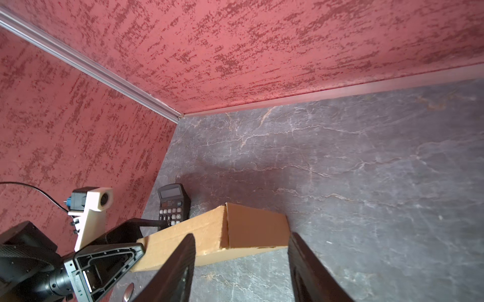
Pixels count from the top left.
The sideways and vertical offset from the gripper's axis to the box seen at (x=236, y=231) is 0.001 metres left and 0.066 metres down.
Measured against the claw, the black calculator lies left.
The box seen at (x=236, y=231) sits 0.089 metres from the gripper's fingertips.
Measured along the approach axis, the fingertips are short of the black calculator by 0.276 metres.
